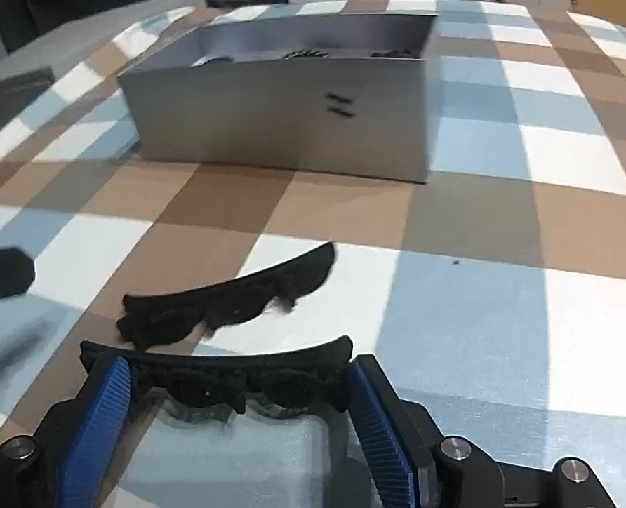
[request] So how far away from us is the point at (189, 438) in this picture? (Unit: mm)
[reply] 130 mm
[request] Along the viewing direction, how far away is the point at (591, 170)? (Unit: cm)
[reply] 20.6 cm
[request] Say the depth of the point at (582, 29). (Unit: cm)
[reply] 39.8 cm
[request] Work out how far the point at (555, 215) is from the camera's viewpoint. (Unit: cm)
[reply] 18.4 cm
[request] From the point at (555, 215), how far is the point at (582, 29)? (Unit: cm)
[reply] 39.2 cm
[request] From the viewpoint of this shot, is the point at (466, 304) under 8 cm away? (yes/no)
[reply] no
